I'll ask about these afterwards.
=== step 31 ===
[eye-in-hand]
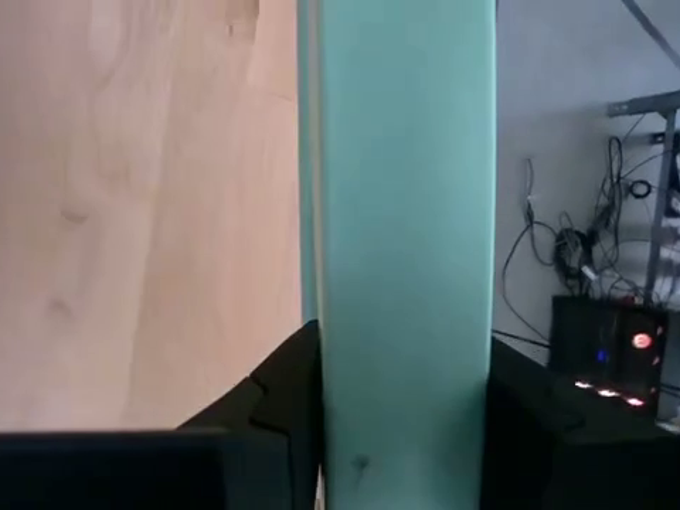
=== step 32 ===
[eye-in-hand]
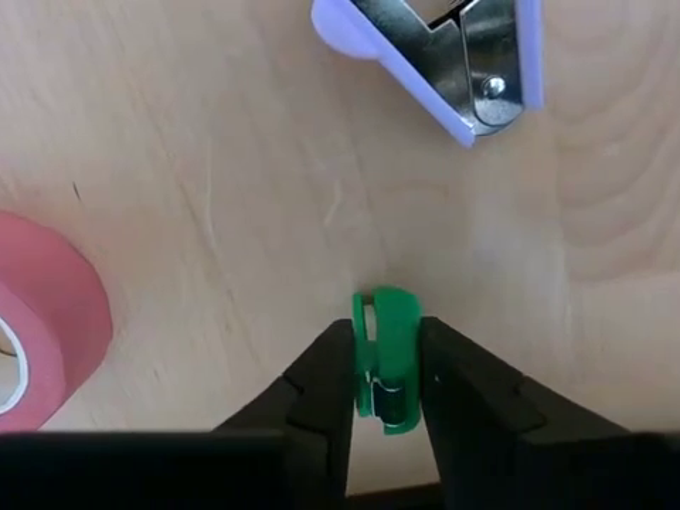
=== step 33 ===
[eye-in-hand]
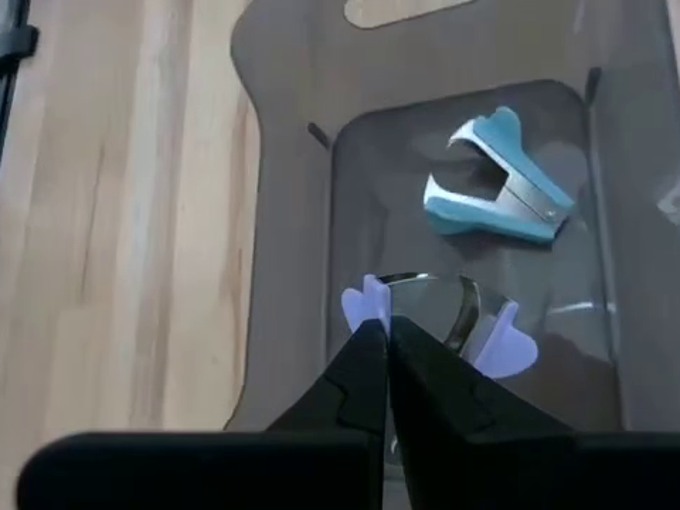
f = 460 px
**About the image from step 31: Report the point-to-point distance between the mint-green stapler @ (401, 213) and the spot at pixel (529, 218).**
84.8 inches

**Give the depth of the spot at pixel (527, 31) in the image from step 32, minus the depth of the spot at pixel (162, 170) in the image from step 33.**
-7.7 inches

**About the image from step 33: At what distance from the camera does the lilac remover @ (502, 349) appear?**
4.7 inches

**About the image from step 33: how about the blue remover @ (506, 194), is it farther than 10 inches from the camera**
no

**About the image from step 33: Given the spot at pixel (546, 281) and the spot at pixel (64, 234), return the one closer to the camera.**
the spot at pixel (546, 281)

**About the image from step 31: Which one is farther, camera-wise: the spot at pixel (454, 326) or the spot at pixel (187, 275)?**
the spot at pixel (187, 275)

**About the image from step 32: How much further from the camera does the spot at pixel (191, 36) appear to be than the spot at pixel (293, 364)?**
1.1 inches

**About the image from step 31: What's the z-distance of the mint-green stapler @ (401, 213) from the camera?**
2.7 inches

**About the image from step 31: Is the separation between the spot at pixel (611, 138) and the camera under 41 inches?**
no

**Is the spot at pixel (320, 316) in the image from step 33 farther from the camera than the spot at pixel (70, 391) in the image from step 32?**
yes

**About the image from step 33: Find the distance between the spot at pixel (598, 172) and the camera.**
7.4 inches

